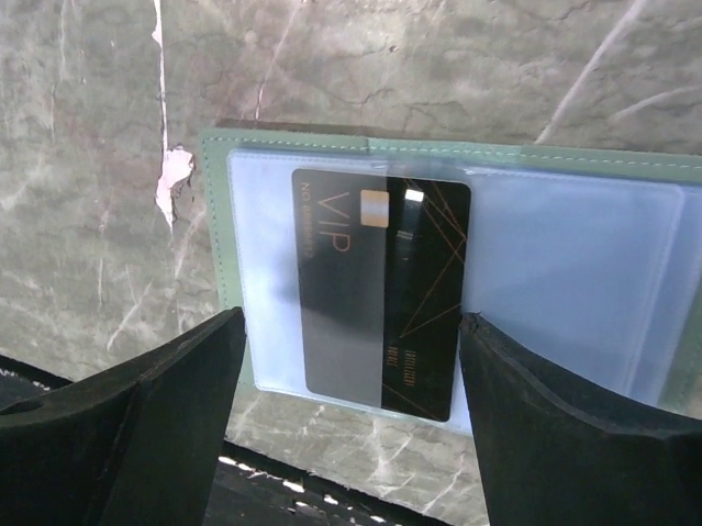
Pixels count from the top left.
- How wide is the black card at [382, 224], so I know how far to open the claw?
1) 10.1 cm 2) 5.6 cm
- 2
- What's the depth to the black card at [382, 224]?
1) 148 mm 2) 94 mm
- 1
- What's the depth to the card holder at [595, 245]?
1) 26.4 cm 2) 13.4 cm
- 2
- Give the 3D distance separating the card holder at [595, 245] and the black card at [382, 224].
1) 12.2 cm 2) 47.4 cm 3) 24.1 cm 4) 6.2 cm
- 4
